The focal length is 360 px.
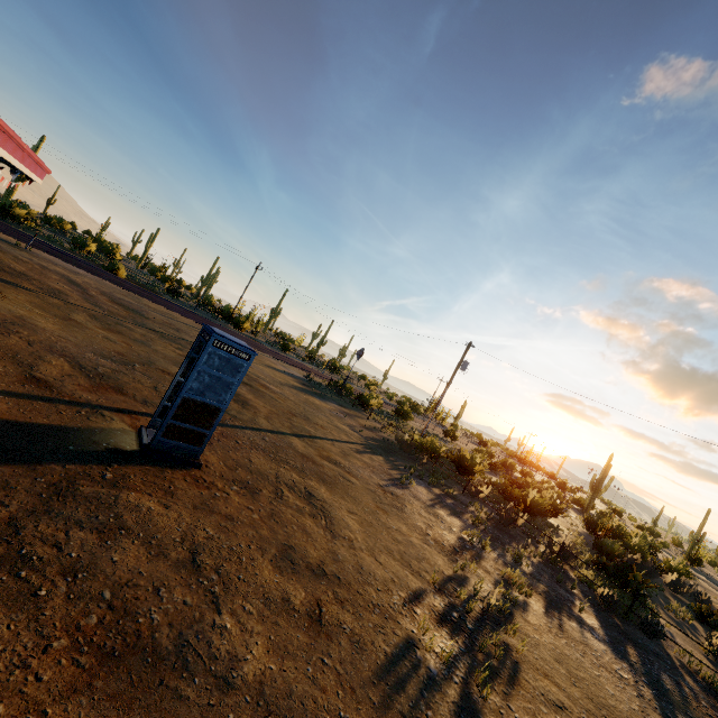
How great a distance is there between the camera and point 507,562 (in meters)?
12.1

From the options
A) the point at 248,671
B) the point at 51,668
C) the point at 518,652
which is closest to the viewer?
the point at 51,668

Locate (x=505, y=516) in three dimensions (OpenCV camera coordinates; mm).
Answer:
(6977, 7512, 17109)

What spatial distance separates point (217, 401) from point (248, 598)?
3775 millimetres

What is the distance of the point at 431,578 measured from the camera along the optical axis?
821 centimetres

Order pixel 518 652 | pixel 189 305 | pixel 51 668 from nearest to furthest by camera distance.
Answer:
pixel 51 668 < pixel 518 652 < pixel 189 305

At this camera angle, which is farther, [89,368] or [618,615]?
[618,615]

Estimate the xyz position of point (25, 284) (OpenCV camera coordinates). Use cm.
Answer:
(-1371, -307, 1475)

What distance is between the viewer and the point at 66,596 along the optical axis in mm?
3658

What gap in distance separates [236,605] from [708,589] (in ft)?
168

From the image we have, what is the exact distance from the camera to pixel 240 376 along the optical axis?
7531mm

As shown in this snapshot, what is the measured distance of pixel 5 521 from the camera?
4094 millimetres

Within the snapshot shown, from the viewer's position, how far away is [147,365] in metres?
12.6

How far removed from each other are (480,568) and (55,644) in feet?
33.1

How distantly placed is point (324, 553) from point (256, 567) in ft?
5.60

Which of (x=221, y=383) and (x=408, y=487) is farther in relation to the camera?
(x=408, y=487)

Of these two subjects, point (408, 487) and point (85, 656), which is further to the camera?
point (408, 487)

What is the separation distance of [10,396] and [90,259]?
33669 mm

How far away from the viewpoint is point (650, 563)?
73.2 feet

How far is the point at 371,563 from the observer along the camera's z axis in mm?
7445

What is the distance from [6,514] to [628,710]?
1111cm

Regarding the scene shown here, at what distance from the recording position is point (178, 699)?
3311 millimetres

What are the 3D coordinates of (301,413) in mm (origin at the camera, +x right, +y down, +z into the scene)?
(-2834, 2669, 17609)
